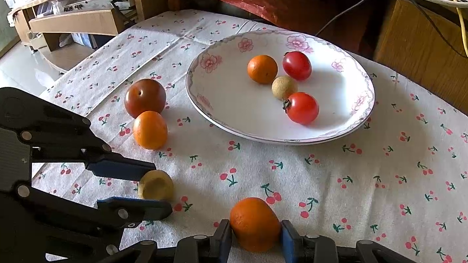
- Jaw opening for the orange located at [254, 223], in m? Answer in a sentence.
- Edge to edge, the orange located at [254, 223] spans 0.027 metres.
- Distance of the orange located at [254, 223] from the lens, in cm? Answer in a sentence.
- From the lens, the orange located at [254, 223] is about 13.5 centimetres away.
